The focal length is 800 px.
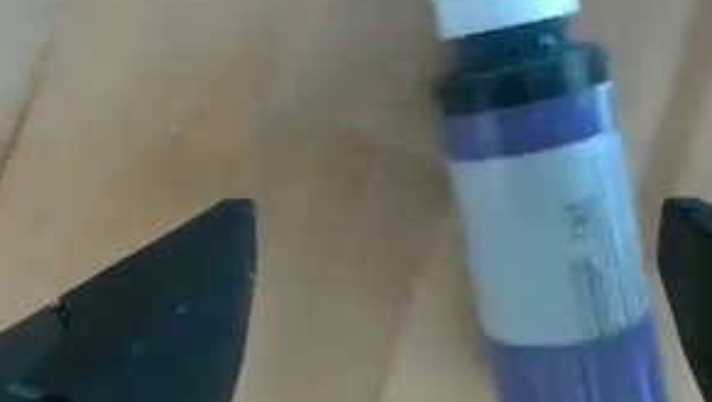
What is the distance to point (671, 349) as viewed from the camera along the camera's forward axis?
191mm

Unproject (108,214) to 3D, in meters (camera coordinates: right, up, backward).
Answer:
(-0.050, -0.002, -0.166)

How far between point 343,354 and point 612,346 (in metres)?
0.06

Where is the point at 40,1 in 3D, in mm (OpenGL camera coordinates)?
(-63, 40, -159)

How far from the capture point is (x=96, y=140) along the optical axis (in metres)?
0.16

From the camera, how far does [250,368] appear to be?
175 mm

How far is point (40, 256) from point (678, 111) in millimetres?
145

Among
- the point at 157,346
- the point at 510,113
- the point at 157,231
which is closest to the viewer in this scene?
the point at 157,346

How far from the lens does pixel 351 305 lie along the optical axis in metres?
0.18

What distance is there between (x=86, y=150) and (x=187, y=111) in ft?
0.07

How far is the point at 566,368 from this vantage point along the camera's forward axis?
0.15m

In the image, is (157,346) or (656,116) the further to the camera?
(656,116)

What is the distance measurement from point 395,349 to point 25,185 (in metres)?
0.08

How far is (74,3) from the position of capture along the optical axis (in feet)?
0.53

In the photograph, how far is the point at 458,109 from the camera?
14.9cm

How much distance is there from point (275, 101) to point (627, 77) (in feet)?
0.27

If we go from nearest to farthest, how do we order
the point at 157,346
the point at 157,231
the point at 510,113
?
the point at 157,346 → the point at 510,113 → the point at 157,231

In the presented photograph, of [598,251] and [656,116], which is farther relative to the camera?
[656,116]

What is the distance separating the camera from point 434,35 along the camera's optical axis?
0.565 feet

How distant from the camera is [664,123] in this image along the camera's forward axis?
0.602 feet

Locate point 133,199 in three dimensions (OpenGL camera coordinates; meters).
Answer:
(-0.045, 0.001, -0.167)

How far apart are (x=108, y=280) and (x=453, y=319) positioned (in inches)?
4.37

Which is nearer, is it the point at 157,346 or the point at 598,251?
the point at 157,346
